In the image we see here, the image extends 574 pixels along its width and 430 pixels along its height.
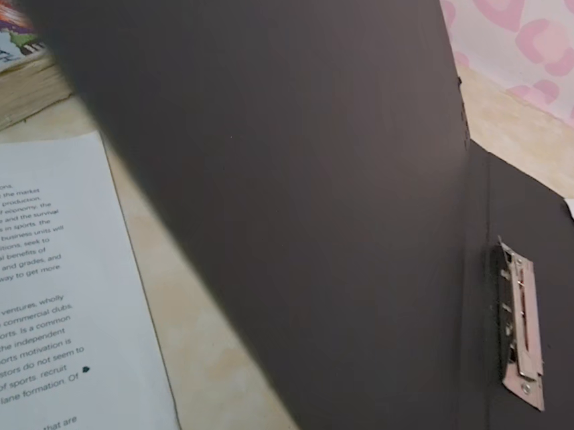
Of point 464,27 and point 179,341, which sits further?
point 464,27

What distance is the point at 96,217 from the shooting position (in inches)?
11.84

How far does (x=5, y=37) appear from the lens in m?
0.351

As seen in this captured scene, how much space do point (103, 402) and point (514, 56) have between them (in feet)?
1.754

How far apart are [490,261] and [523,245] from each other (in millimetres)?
48

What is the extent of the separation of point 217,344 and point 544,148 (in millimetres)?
390

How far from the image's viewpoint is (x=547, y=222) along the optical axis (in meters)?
0.365

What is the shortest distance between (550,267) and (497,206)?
0.207ft

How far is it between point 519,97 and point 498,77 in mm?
53

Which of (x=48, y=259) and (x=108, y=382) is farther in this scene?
(x=48, y=259)

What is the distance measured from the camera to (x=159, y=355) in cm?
25.1

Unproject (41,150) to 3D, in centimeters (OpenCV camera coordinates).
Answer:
(-15.4, -4.0, 32.8)

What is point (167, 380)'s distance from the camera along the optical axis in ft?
0.803

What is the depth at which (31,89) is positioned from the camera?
1.086 ft

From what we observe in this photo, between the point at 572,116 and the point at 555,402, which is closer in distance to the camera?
the point at 555,402

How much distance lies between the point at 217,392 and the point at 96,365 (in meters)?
0.059

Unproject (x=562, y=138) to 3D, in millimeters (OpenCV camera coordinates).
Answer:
(311, -81, 462)

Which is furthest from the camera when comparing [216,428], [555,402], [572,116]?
[572,116]

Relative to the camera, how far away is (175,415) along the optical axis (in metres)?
0.234

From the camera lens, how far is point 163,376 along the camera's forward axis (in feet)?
0.804

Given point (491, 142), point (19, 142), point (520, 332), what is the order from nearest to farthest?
point (520, 332) → point (19, 142) → point (491, 142)

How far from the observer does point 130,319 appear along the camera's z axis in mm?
262

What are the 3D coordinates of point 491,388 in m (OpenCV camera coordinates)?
(0.123, 0.098, 0.252)
